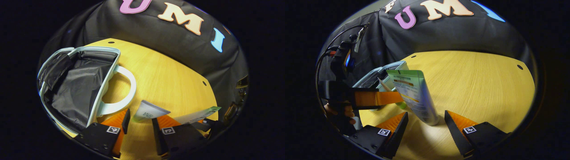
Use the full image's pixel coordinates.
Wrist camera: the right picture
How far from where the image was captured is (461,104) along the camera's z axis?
17.7 cm

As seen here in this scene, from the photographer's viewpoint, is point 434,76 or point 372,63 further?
point 372,63

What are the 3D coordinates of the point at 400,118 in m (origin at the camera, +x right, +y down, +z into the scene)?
(-0.049, 0.080, 0.113)

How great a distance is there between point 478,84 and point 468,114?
12.6cm

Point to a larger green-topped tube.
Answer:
(414,93)

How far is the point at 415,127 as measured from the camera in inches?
6.21

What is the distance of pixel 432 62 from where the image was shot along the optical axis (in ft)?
1.467

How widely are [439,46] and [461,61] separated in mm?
306

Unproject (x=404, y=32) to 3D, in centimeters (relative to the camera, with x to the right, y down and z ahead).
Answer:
(-23.5, -57.6, 61.7)

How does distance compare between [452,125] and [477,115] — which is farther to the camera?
[477,115]

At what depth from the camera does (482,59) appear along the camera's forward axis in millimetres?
320

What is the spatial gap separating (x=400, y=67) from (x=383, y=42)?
0.873m

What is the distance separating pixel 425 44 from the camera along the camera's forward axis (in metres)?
0.633

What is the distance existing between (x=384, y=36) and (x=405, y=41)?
0.451 m

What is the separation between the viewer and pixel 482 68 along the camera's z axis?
267 mm

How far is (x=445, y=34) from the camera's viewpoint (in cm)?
46.9

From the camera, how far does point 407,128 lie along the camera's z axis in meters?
0.160

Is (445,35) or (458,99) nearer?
(458,99)
